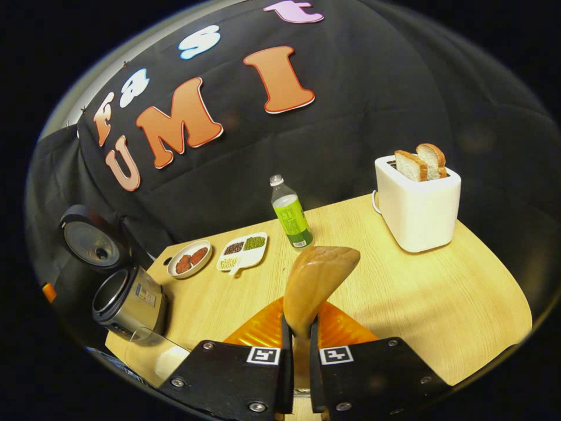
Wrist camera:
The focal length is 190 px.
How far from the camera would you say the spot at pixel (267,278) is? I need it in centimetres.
Approximately 38.9 centimetres.
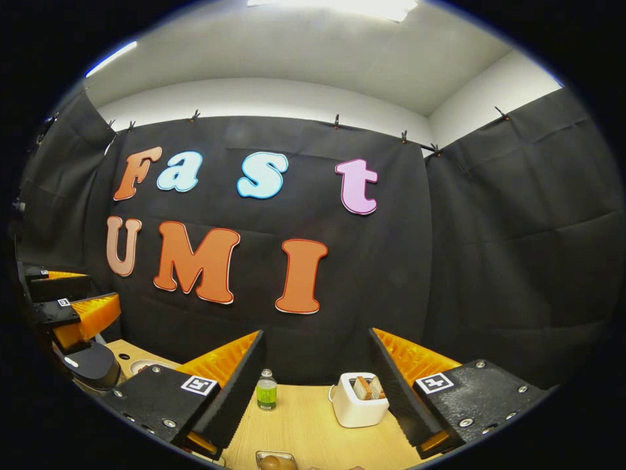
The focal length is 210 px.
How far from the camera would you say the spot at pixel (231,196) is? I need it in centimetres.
Approximately 75.8 centimetres.
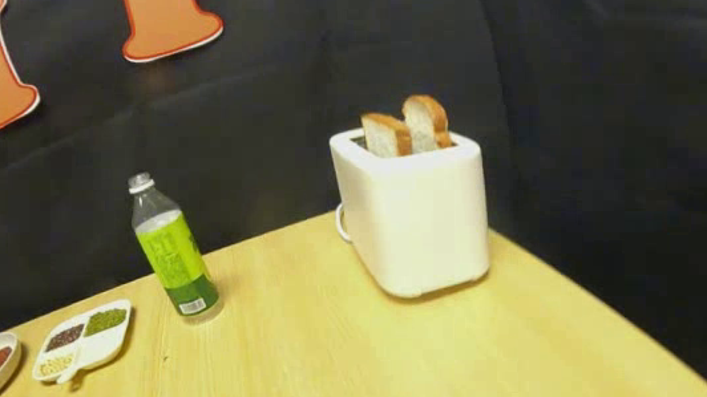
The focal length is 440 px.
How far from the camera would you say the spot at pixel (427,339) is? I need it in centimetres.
Approximately 35.1 centimetres.
